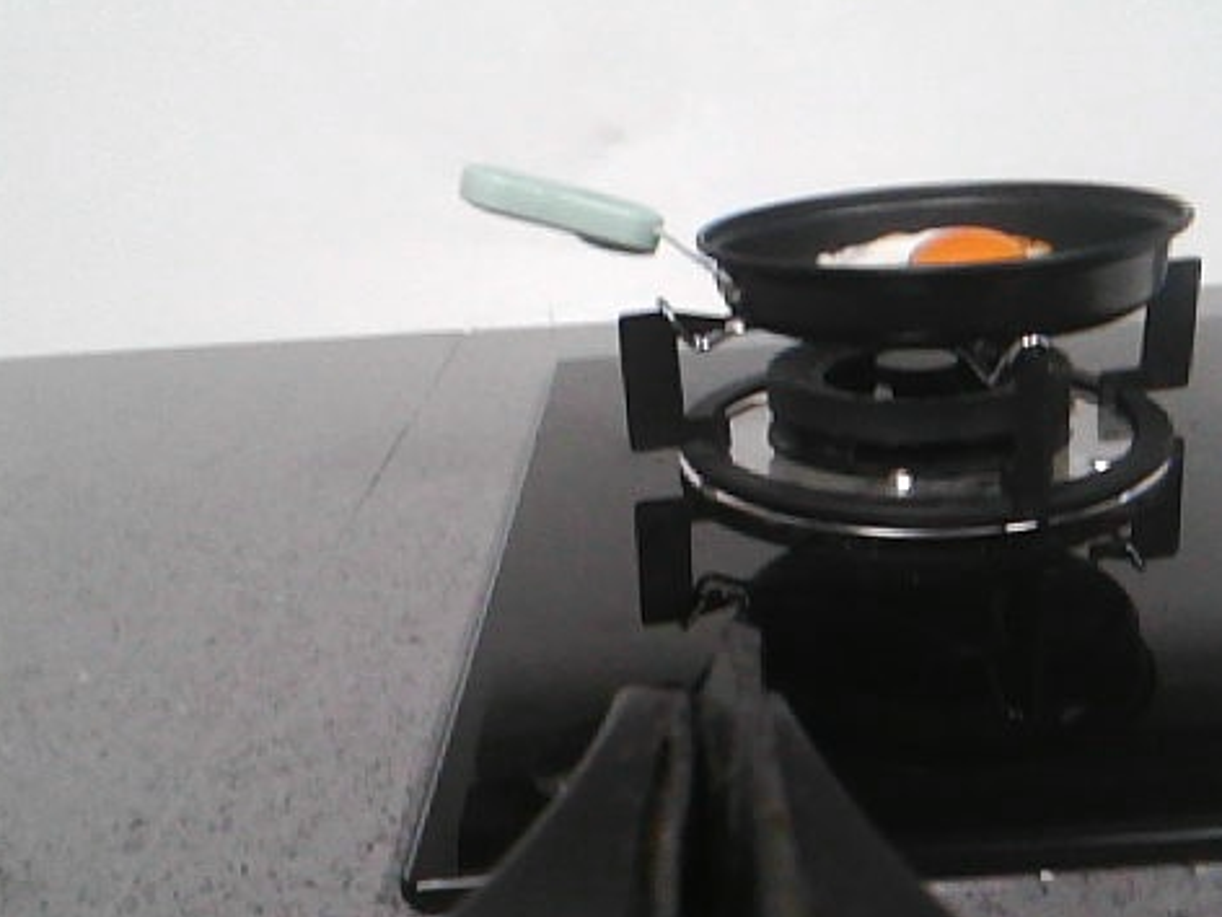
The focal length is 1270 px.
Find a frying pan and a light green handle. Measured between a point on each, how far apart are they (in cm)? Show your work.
Frying pan: pixel (1101, 275), depth ≈ 36.9 cm
Light green handle: pixel (617, 224), depth ≈ 40.1 cm
Difference in the image plane ≈ 14.5 cm
Depth difference = 40.1 − 36.9 = 3.2 cm
Distance = √(difference in the image plane² + depth difference²) = √(14.5² + 3.2²) = 14.8 cm
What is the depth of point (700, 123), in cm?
69.3
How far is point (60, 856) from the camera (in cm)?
27.5
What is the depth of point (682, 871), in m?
0.103
